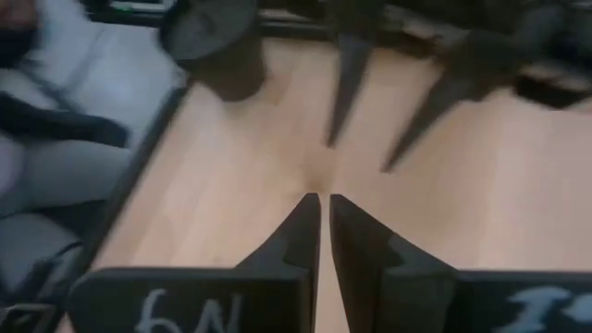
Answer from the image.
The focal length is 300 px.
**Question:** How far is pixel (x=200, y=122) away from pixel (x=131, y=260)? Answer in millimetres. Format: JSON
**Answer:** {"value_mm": 182}

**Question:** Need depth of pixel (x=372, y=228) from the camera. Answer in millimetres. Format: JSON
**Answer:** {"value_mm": 77}

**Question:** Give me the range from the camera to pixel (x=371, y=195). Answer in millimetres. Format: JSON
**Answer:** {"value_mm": 297}

